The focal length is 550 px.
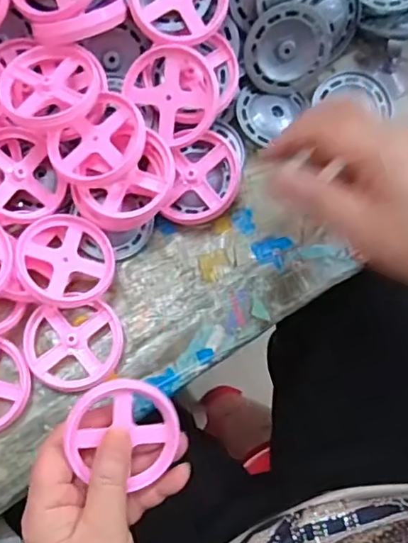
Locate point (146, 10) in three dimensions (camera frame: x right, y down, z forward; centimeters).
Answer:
(-3.9, -17.2, 37.5)

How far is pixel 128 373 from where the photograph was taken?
1.171ft

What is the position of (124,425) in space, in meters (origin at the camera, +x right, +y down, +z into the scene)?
(-0.045, 0.087, 0.302)

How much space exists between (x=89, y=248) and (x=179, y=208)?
0.069 metres

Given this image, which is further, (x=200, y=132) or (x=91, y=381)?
(x=200, y=132)

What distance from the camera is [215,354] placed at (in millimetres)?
374

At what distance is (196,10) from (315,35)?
0.270 ft

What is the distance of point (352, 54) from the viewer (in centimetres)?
44.2

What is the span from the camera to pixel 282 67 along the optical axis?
408 millimetres

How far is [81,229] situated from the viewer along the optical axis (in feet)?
1.227

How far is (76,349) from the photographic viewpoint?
355mm

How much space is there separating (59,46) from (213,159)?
0.127 m

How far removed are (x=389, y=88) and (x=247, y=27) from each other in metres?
0.116

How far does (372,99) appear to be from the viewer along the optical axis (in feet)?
1.387

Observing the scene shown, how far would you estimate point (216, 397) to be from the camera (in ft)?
3.256

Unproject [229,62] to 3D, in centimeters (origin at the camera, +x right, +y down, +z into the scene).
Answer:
(1.6, -14.3, 39.3)

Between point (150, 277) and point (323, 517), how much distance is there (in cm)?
18.4

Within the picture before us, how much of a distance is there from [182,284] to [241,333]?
52mm

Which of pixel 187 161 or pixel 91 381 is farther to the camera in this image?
pixel 187 161

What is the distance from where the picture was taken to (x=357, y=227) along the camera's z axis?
30.2 cm

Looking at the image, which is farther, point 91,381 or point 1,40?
point 1,40
